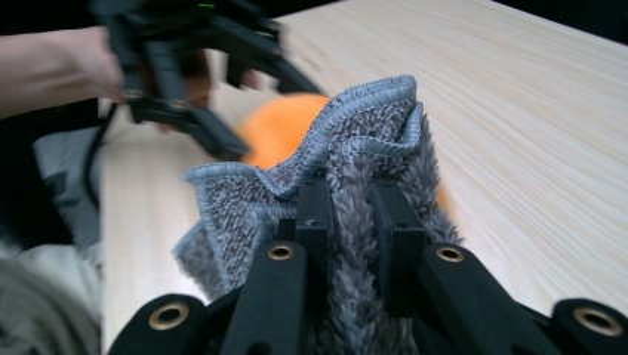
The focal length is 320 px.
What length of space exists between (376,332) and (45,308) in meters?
0.35

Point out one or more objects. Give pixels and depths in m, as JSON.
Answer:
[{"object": "ball", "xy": [277, 129], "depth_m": 0.159}]

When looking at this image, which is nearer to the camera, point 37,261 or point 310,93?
point 310,93

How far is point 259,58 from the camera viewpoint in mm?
202

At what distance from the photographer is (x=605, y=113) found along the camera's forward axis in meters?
0.31

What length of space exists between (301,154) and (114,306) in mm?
194

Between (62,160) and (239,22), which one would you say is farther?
(62,160)

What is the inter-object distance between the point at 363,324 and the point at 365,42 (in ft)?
1.47

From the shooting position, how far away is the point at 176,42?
0.643 ft

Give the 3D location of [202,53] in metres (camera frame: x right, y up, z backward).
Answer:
(-0.083, 0.092, -0.238)

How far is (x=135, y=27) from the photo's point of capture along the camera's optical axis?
0.585 ft

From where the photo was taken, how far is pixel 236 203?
97 millimetres

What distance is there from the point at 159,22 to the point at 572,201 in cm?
30.7

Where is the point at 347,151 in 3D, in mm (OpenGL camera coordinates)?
(9, 7, -90)

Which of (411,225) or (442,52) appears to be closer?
(411,225)

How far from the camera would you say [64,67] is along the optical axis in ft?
0.85

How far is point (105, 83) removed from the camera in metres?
0.26

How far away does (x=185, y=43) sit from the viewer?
0.666ft
